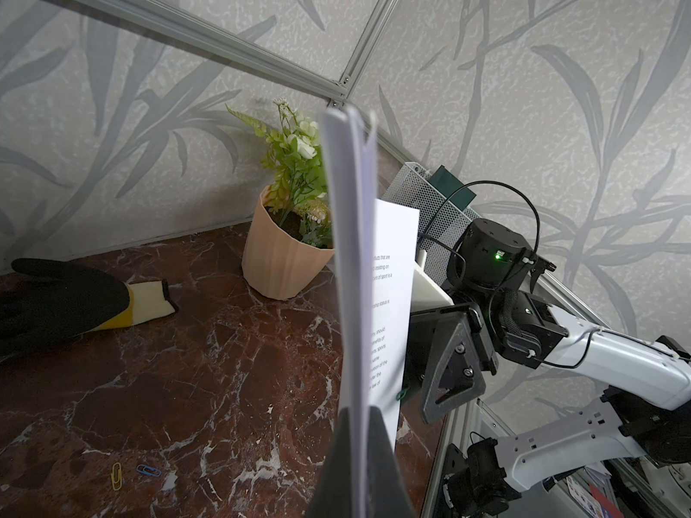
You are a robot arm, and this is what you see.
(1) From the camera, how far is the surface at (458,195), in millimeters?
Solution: 670 millimeters
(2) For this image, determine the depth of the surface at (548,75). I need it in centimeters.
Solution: 58.3 centimeters
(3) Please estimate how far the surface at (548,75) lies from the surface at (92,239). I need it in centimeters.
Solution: 93.4 centimeters
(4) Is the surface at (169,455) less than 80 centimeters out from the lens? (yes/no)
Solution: Yes
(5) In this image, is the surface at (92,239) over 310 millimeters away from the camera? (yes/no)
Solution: Yes
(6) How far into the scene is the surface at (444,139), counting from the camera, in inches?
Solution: 27.9 inches
